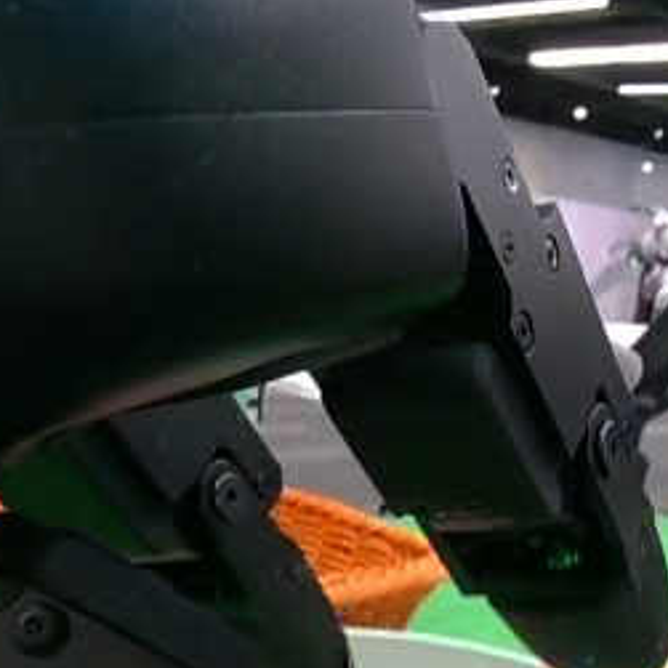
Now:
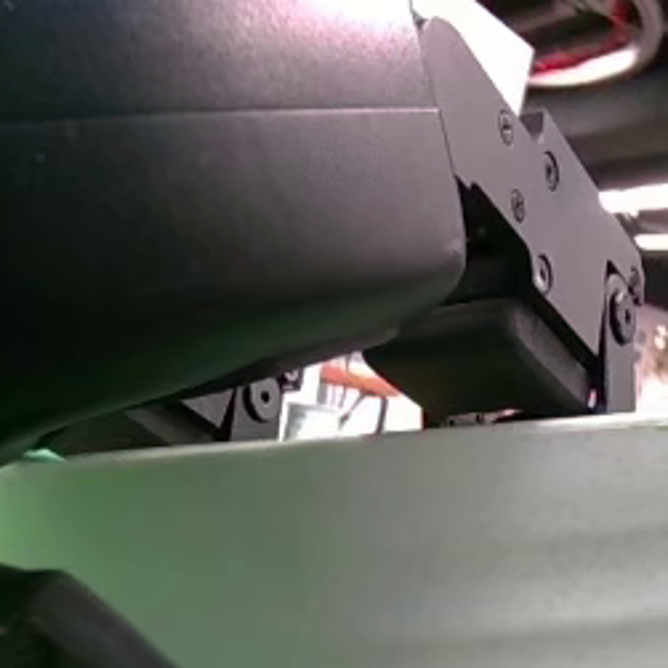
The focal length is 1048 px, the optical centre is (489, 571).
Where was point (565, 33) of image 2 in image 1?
out of view
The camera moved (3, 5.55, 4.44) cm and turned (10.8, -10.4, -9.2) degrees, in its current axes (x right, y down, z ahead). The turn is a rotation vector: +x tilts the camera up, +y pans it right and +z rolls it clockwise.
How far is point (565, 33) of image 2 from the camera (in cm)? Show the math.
Same point in image 1: out of view, so can't triangulate
Depth by eye ≈ 522.8 cm
